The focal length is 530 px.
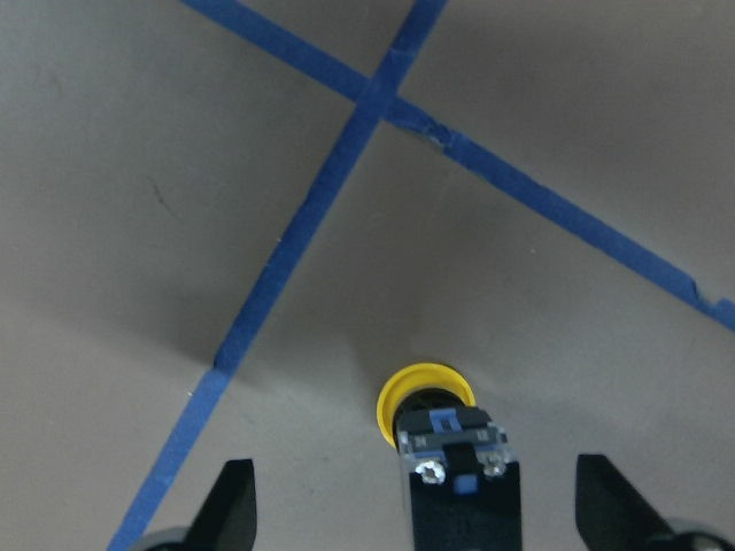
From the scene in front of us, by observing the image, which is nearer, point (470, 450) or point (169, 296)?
point (470, 450)

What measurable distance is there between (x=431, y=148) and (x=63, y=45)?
5.29 inches

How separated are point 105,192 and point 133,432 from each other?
93mm

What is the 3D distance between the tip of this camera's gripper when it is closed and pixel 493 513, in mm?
29

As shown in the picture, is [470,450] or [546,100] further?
[546,100]

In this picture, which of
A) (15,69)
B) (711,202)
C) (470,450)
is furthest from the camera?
(711,202)

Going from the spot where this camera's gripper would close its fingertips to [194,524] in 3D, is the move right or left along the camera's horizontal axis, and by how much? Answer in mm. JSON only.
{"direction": "left", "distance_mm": 50}

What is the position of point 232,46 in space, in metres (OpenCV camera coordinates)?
(-0.049, -0.082, 0.188)

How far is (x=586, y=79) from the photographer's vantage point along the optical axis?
0.198m

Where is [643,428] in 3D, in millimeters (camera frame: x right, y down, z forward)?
(115, 64, 224)

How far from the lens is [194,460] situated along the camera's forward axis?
0.698 ft

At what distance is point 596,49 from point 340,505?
204mm

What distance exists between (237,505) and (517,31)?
0.592 ft

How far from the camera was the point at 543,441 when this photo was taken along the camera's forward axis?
0.726ft

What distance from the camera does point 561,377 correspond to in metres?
0.217

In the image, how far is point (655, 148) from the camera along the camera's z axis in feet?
0.670

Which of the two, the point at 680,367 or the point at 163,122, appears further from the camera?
the point at 680,367

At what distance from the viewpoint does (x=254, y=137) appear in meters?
0.193

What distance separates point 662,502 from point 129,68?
275 millimetres

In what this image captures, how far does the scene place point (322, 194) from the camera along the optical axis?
0.198 m

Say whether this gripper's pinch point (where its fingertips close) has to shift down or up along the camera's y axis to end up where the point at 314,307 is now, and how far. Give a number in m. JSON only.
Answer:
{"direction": "up", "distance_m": 0.046}

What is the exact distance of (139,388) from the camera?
20.6cm

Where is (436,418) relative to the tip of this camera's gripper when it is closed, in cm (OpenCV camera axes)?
(0.8, -1.5, 0.1)

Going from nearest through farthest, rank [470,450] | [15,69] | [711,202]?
[470,450], [15,69], [711,202]

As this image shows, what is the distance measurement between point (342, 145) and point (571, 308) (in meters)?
0.110

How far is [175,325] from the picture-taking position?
0.666 ft

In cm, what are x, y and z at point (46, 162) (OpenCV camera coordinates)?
(-11.6, -4.1, 19.0)
